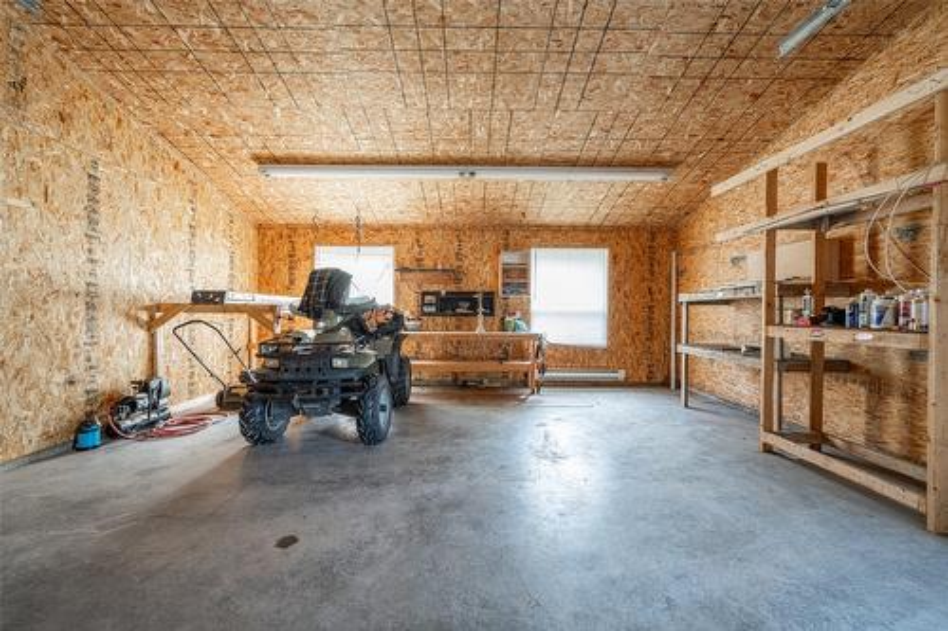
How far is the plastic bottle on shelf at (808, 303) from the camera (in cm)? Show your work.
Opposite edges: (807, 288), (807, 317)
Real span: about 22.7 cm
Apparent span = 317 - 288 = 29 px
Focal length: about 400 px
Distance = focal length * real span / apparent span = 400 * 22.7 / 29 = 313.1 cm
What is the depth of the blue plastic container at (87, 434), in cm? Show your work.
Opposite edges: (87, 418), (87, 450)
Real span: about 26.9 cm
Apparent span = 450 - 418 = 32 px
Distance = focal length * real span / apparent span = 400 * 26.9 / 32 = 336.2 cm
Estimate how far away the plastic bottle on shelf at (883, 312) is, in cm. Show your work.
Opposite edges: (882, 296), (882, 328)
Real span: about 20.3 cm
Apparent span = 328 - 296 = 32 px
Distance = focal length * real span / apparent span = 400 * 20.3 / 32 = 253.8 cm
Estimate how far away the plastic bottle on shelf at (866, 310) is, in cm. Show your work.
Opposite edges: (869, 288), (860, 328)
Real span: about 26.1 cm
Apparent span = sqrt((869 - 860)^2 + (328 - 288)^2) = 41 px
Distance = focal length * real span / apparent span = 400 * 26.1 / 41 = 254.6 cm
